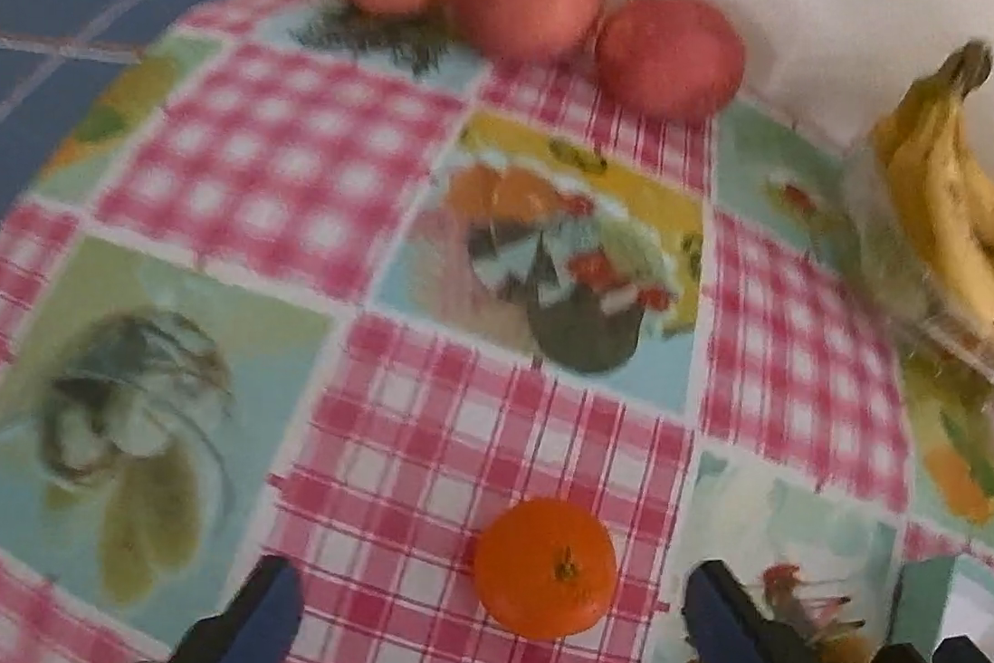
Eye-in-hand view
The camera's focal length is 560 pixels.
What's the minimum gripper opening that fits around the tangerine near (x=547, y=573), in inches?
1.5in
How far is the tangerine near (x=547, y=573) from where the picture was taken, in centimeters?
13.3cm
